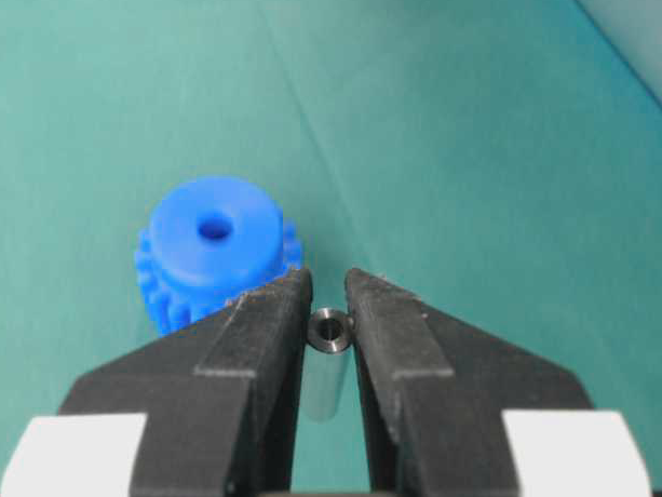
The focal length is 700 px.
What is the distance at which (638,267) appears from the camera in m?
0.318

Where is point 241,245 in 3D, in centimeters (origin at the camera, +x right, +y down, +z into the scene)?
(-3.3, -0.1, 25.7)

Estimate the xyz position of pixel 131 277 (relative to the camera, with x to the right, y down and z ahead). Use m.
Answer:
(-0.085, 0.012, 0.298)

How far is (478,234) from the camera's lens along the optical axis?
1.061ft

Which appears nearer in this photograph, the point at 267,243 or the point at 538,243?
the point at 267,243

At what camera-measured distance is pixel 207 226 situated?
26.8cm

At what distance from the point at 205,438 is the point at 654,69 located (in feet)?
1.206

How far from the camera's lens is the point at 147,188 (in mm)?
327

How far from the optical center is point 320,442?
0.860ft

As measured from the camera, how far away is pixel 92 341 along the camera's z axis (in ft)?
0.918

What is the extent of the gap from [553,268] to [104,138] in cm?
22.1

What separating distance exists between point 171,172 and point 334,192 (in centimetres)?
7.8

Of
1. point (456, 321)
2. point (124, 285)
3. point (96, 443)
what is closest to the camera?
point (96, 443)

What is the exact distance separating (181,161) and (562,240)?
183 mm

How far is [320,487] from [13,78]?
0.261 meters

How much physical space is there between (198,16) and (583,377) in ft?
0.921

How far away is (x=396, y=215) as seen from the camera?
0.327 metres

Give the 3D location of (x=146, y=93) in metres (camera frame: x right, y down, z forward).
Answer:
(-0.095, -0.080, 0.362)

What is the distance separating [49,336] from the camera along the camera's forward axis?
0.280 metres

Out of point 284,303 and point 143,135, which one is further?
point 143,135

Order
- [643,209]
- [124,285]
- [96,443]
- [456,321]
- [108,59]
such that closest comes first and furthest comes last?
[96,443], [456,321], [124,285], [643,209], [108,59]

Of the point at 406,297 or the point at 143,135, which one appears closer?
the point at 406,297

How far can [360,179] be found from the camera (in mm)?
338
